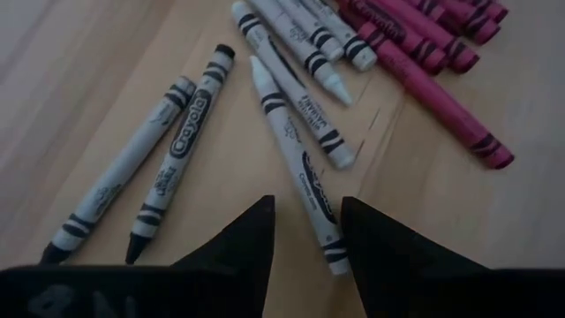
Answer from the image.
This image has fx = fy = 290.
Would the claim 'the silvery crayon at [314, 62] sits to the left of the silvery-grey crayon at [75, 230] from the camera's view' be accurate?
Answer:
No
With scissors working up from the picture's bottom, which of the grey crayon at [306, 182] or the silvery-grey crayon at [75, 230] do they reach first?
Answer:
The silvery-grey crayon
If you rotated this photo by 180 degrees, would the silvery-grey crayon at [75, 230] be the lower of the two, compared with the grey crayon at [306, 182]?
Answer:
No
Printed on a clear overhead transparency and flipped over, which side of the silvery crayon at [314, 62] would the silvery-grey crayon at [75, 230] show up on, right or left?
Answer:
Right
